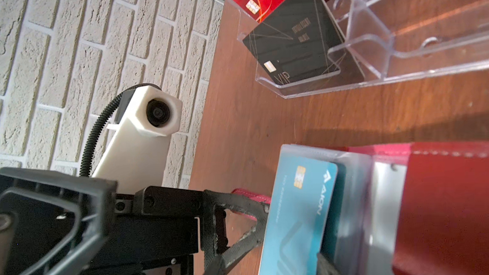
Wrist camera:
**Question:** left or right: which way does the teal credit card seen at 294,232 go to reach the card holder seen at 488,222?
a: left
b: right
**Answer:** b

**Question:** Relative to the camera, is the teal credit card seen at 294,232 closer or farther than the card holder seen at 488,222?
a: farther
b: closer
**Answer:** a

